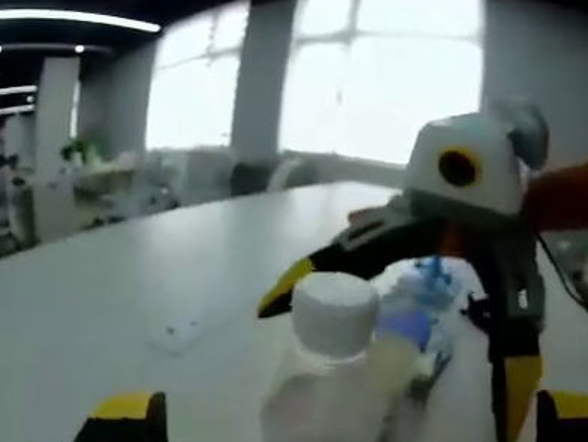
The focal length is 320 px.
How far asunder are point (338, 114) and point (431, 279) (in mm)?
2453

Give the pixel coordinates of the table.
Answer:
[38, 345]

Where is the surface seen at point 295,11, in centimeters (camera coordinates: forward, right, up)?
(272.2, -8.6, 212.7)

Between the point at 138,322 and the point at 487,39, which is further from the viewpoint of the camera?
the point at 487,39

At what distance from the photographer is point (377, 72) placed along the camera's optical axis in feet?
7.985

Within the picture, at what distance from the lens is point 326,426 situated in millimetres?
100

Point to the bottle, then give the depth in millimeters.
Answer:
[319,412], 101 millimeters

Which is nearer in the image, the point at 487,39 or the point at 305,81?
the point at 487,39

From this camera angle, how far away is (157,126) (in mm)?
4046

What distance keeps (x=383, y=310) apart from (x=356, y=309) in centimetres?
34.6

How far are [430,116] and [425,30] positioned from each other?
77.6 cm

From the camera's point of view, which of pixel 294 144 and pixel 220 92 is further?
pixel 220 92

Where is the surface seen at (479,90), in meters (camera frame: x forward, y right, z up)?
(1.999, 1.358, 1.060)

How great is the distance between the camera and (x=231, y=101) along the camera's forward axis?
3290 mm

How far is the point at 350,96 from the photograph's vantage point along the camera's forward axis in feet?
8.546

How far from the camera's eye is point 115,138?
464.7 centimetres

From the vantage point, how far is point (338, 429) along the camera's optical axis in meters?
0.100

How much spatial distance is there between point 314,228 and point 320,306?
2.565ft

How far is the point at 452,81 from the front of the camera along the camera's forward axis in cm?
210.8
